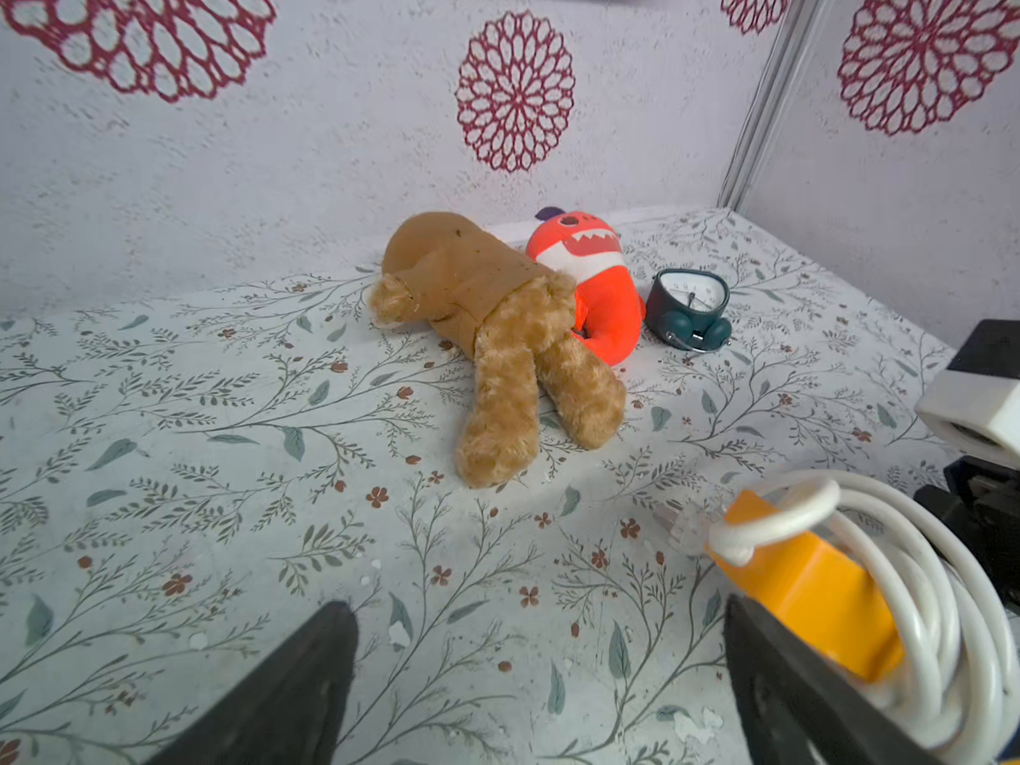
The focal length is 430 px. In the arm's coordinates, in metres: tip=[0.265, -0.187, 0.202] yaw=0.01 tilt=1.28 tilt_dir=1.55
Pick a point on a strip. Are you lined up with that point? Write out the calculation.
Strip: at (811, 590)
Going straight down, the gripper lands at: (510, 761)
Offset right in the picture ≈ 0.098 m
Offset up in the picture ≈ 0.028 m
Picture right, in the arm's axes = (cos(yaw), sin(yaw)) = (cos(0.01), sin(0.01)) = (1.000, 0.010)
Picture up, in the arm's axes = (-sin(yaw), cos(yaw)) = (-0.010, 1.000)
Move = offset right × picture right + offset up × picture up = 0.098 × (1.000, 0.010) + 0.028 × (-0.010, 1.000) = (0.098, 0.029) m
Goal = tip + move = (0.265, -0.187) + (0.098, 0.029) = (0.363, -0.158) m
Length of the move = √(0.098² + 0.029²) = 0.102 m
Lined up (within 0.02 m)? 0.102 ≥ 0.02, so no
